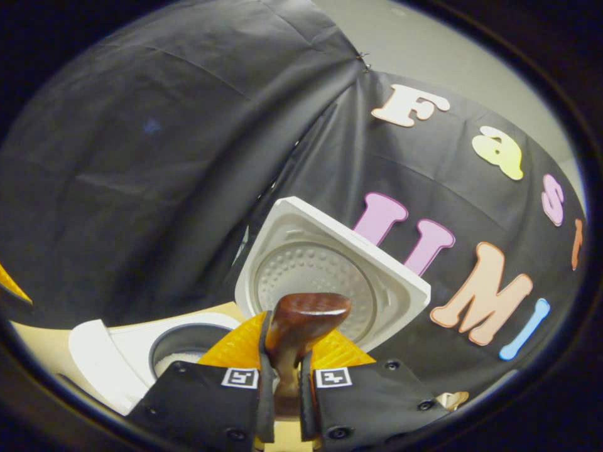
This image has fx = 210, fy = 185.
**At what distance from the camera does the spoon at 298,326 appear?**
approx. 6.6 cm

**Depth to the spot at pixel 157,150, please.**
approx. 38.7 cm

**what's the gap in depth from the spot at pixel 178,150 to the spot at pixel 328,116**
approx. 18.9 cm

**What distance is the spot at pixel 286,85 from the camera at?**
approx. 48.5 cm

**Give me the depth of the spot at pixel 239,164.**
approx. 54.6 cm

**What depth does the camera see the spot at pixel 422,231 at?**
approx. 48.7 cm

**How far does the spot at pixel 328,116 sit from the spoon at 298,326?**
approx. 75.3 cm

